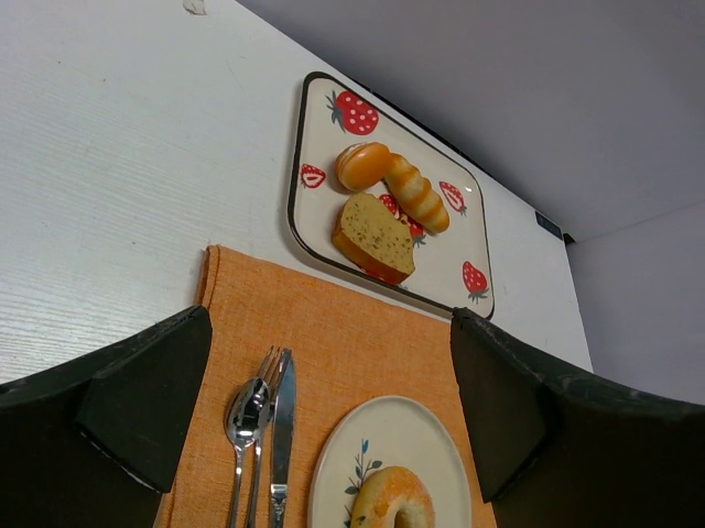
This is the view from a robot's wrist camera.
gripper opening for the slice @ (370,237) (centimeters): 11.1
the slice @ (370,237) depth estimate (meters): 0.483
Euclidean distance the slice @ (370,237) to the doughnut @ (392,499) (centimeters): 26.0
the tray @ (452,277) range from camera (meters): 0.602
